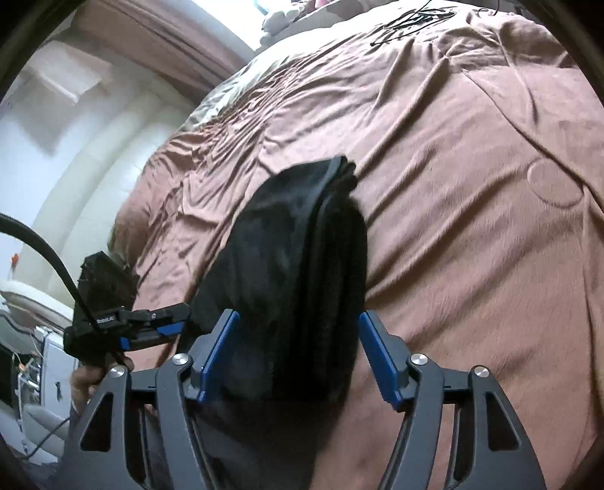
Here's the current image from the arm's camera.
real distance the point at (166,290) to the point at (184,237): 14.0 cm
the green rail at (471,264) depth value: no green rail in view
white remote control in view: no
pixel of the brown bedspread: (471,189)
